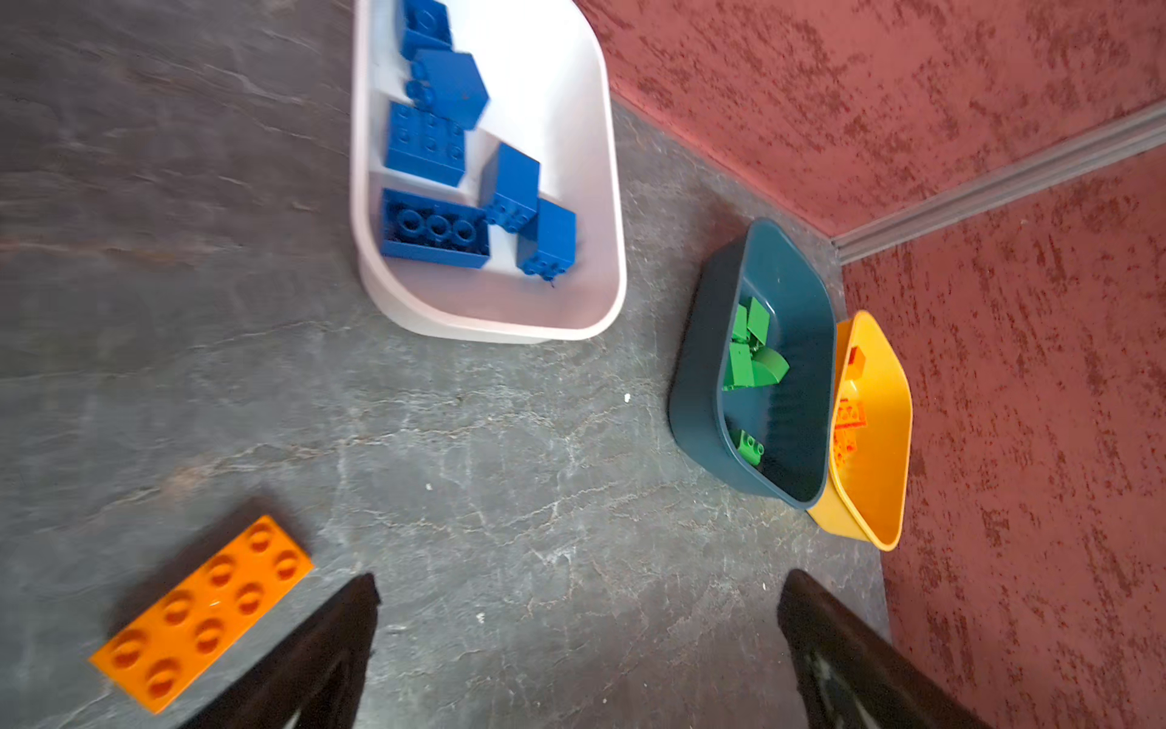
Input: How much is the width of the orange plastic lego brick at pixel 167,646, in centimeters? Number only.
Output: 3.1
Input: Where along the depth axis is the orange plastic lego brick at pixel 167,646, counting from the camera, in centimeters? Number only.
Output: 15.9
